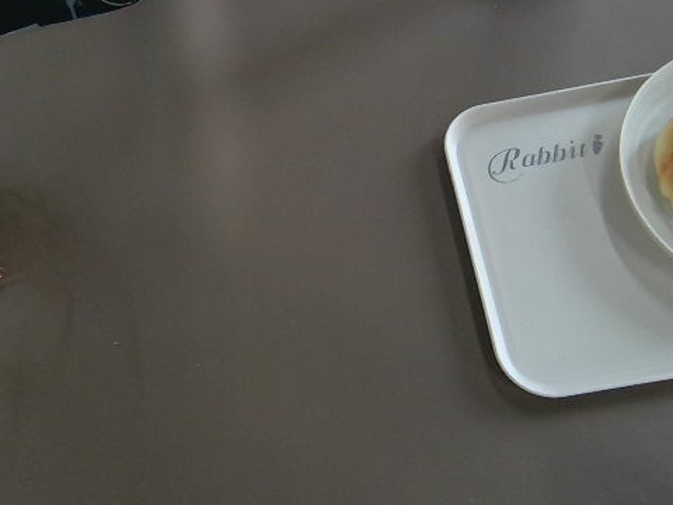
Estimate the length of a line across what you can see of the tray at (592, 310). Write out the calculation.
Actual span ≈ 22.1 cm
Edges: (589, 86), (643, 382)
Span in pixels = √((643 - 589)² + (382 - 86)²) = 301 px
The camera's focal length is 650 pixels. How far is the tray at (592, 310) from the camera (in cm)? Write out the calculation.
Distance = focal length · actual span / span in pixels = 650 · 22.1 / 301 = 47.7 cm
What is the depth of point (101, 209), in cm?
51.8
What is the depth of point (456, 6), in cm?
55.2
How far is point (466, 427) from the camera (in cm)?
41.9
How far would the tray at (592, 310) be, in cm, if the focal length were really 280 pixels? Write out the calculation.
Distance = focal length · actual span / span in pixels = 280 · 22.1 / 301 = 20.6 cm
